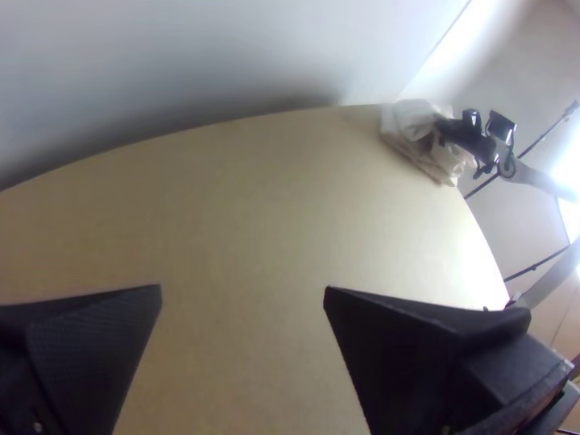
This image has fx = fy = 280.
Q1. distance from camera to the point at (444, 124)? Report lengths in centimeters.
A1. Maybe 60.8 centimeters.

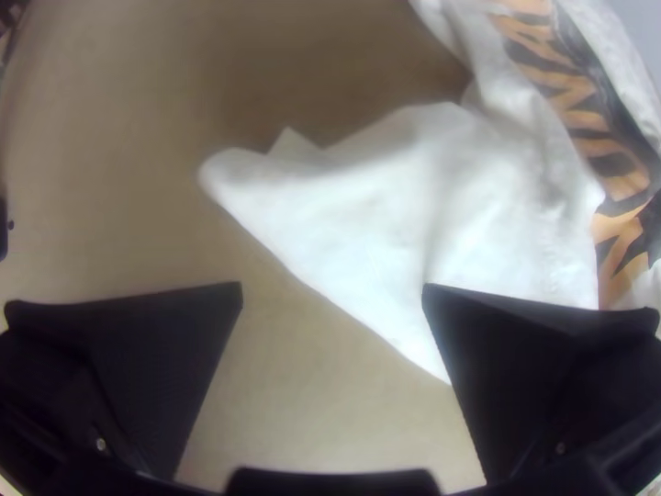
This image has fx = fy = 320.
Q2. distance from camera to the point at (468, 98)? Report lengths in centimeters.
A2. Maybe 15.7 centimeters.

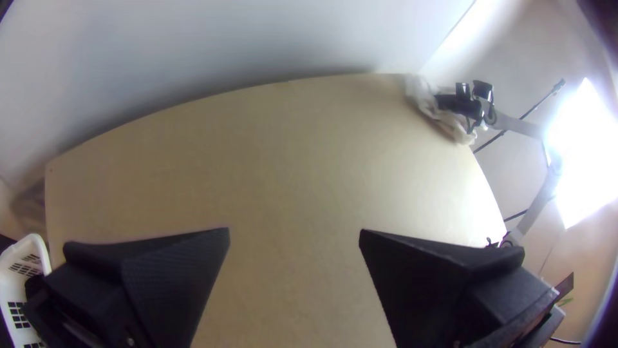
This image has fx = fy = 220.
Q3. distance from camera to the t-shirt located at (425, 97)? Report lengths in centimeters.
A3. Maybe 59.1 centimeters.

